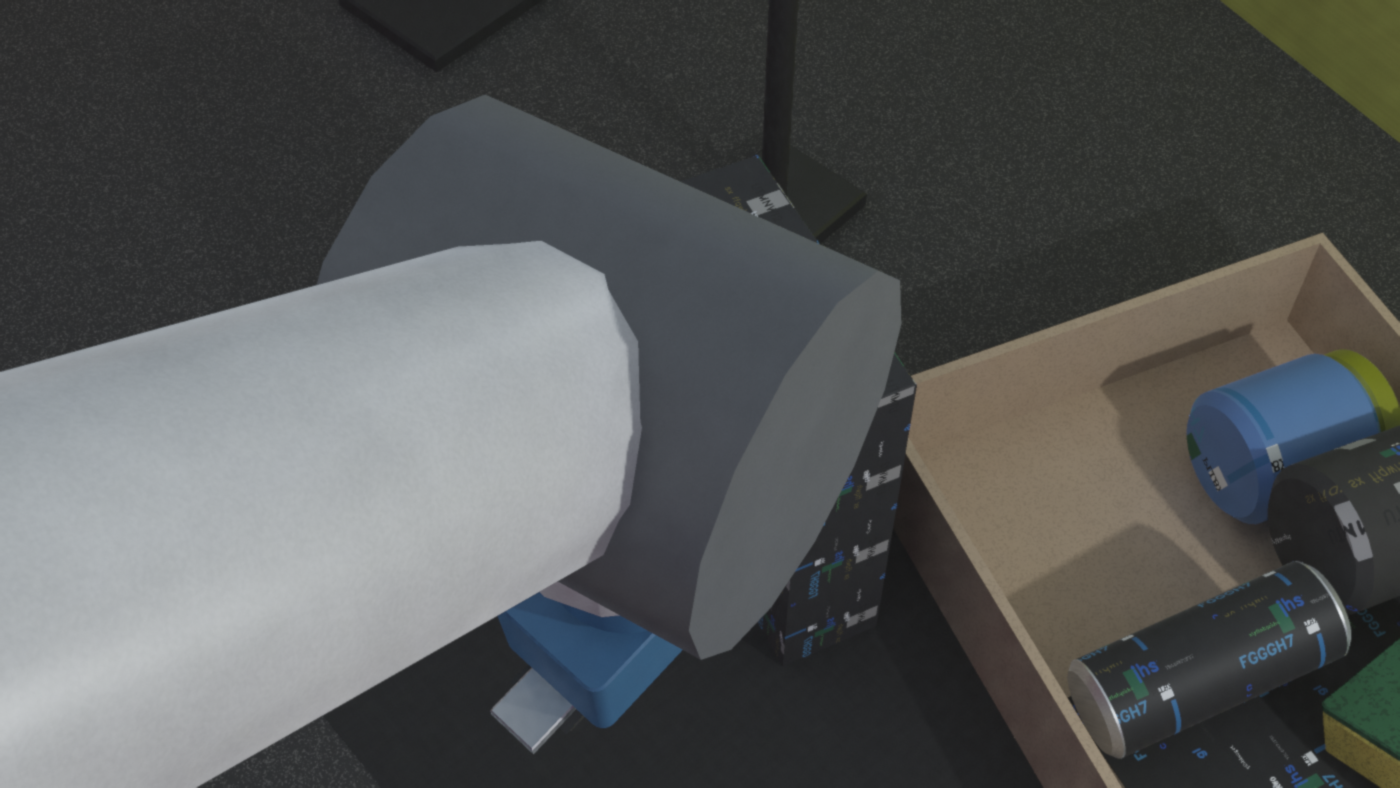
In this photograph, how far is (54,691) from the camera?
0.640 feet

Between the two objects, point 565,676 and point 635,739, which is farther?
point 635,739

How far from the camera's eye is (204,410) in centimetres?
22.7

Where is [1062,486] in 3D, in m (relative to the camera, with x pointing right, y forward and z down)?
(0.210, 1.010, 0.054)

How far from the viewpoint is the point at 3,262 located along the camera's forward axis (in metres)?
1.11

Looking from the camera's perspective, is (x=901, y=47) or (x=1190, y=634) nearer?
(x=1190, y=634)

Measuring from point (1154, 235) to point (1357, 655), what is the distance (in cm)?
32.5

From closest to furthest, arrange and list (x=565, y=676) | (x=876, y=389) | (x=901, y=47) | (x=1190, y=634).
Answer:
1. (x=876, y=389)
2. (x=565, y=676)
3. (x=1190, y=634)
4. (x=901, y=47)

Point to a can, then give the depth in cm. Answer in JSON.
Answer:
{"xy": [1209, 658], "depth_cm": 85.3}

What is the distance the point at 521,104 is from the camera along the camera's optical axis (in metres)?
1.20

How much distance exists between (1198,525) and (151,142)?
2.378 ft

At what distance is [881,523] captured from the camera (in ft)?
2.84

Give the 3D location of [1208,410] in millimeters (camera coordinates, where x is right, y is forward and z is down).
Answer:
(283, 968, 9)

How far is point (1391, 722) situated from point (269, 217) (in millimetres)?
737

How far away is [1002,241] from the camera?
1128 millimetres

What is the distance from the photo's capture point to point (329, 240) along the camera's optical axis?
3.697ft

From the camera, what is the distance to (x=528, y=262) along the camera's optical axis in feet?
0.98

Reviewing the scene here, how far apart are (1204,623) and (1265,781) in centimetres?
9.0
